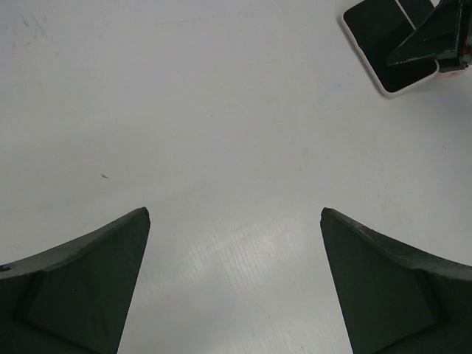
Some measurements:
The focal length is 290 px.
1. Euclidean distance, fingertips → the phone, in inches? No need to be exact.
17 in
